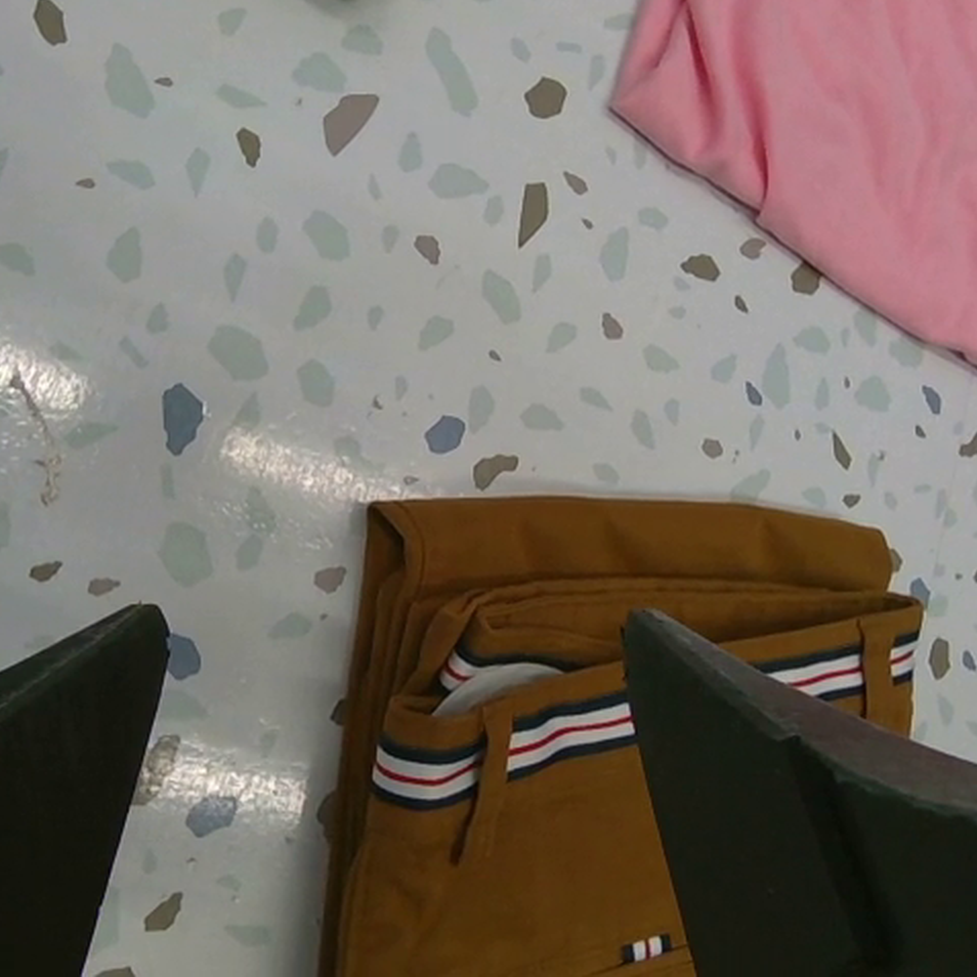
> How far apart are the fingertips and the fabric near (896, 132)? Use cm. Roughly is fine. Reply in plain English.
The distance from the fingertips to the fabric near (896, 132) is 35 cm.
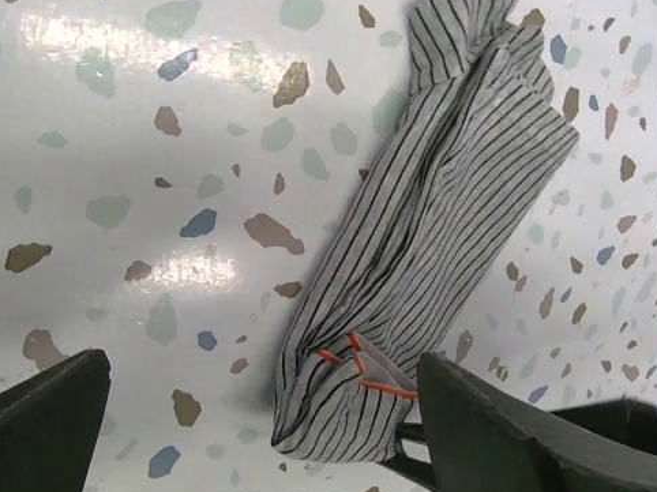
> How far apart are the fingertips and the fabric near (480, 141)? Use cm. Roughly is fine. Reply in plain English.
The distance from the fingertips to the fabric near (480, 141) is 17 cm.
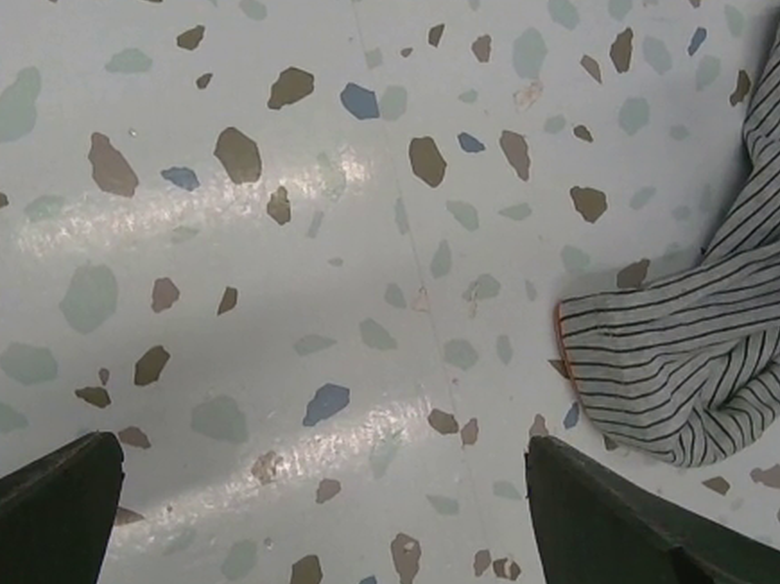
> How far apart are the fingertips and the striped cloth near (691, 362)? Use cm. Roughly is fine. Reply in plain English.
The distance from the fingertips to the striped cloth is 19 cm.
